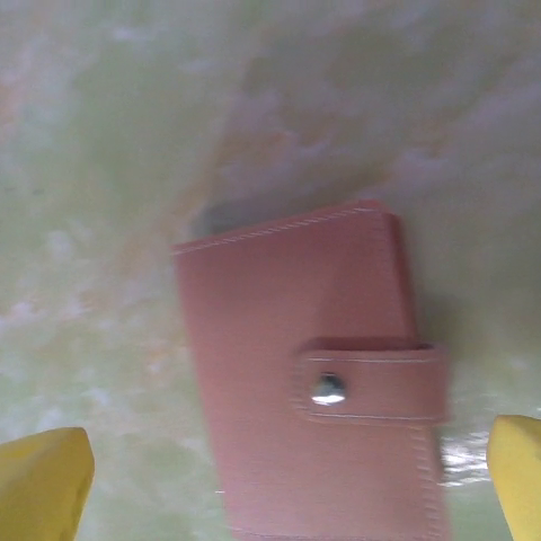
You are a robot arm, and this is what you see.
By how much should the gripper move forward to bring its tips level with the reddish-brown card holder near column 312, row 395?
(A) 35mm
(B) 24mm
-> A
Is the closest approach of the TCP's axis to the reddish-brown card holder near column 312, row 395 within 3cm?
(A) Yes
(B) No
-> A
